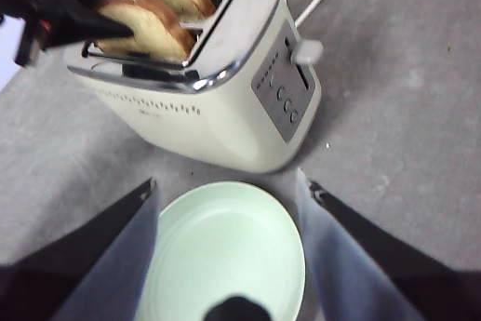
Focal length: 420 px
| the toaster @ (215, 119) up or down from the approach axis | Down |
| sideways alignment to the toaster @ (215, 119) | Left 1.5 cm |
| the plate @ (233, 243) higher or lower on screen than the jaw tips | Lower |
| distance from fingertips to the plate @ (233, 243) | 34.8 cm |
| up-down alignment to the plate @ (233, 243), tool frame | Down 22.7 cm |
